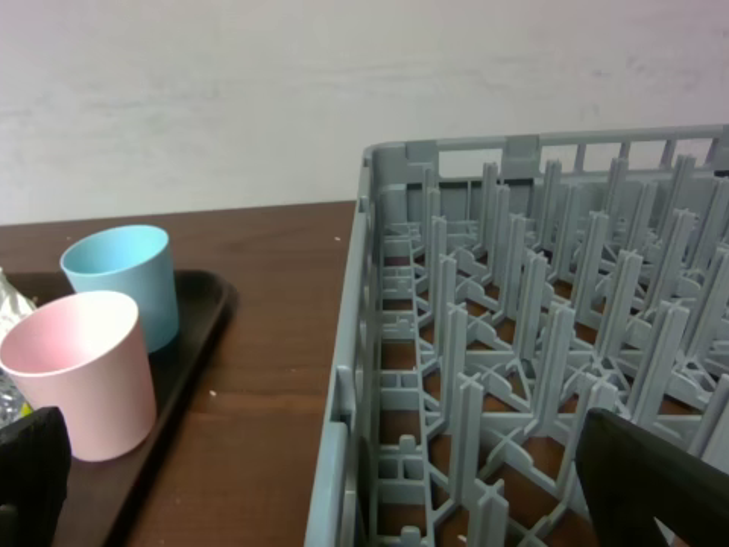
Q1. Along the image's horizontal axis, which side of the jaws does the brown tray seen at (110, 485) fall on?
A1. Left

Q2. Assess: does a 3 in forward motion of the gripper take the fingertips past the brown tray seen at (110, 485)? (Y/N)
A2. N

